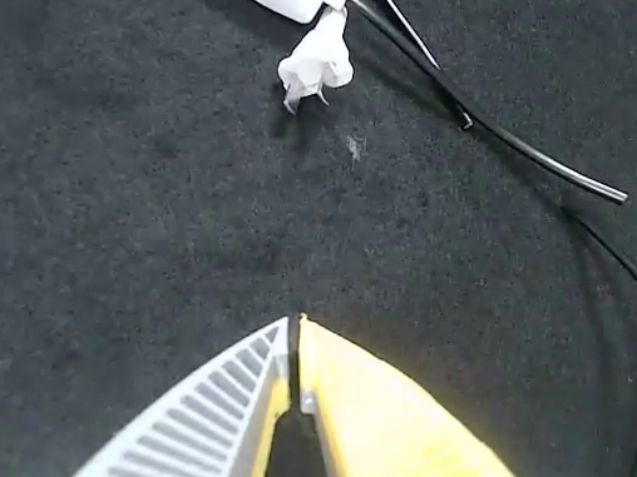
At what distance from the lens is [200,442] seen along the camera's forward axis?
9.0 cm

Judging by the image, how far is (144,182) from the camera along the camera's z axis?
6.72 inches

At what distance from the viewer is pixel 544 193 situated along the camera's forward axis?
0.737 feet

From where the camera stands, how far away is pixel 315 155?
19.4 centimetres

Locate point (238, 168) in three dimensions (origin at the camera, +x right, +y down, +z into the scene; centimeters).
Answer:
(-2.5, -2.2, 18.2)

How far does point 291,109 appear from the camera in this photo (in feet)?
0.62

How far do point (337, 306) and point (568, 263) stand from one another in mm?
98

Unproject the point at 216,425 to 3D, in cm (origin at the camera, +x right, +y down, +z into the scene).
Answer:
(-1.7, 3.1, 9.5)

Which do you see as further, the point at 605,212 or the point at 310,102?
the point at 605,212

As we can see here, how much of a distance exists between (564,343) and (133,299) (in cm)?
14.9

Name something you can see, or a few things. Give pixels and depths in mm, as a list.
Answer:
- loose plug [316, 66]: 188 mm

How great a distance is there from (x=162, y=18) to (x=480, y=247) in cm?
13.5

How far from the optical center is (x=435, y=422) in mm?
96

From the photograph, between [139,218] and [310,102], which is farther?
[310,102]

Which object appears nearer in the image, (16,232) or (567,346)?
(16,232)

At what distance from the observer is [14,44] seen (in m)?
0.17

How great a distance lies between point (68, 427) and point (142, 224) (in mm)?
57

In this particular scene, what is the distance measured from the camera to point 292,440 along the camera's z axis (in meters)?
0.16
